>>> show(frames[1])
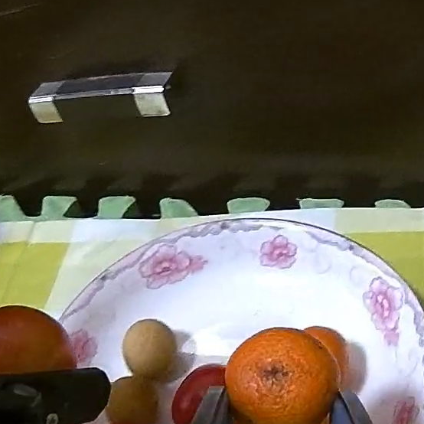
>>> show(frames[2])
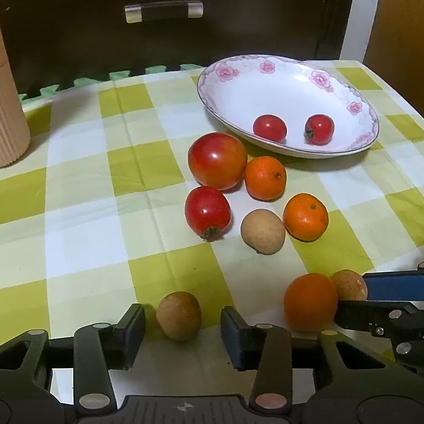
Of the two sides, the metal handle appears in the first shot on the left.
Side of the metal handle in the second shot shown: left.
